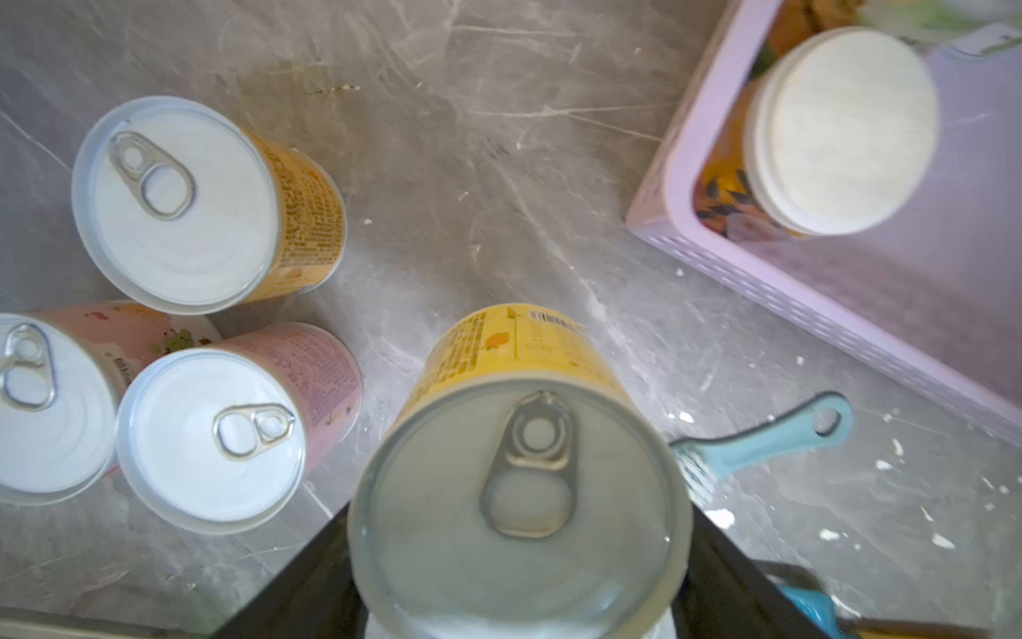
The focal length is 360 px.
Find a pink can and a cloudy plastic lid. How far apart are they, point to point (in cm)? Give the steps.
Pink can: at (101, 355), depth ≈ 14.3 cm
Cloudy plastic lid: at (214, 493), depth ≈ 14.9 cm
Gap in the image plane ≈ 6.8 cm
Depth gap = 14.9 − 14.3 = 0.6 cm
Straight-line distance = √(gap in the image plane² + depth gap²) = √(6.8² + 0.6²) = 6.8 cm
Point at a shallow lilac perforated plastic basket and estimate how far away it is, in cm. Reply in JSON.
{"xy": [906, 291], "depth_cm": 21.0}
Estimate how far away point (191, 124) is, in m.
0.13
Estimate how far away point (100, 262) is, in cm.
13.4
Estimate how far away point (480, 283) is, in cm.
20.3
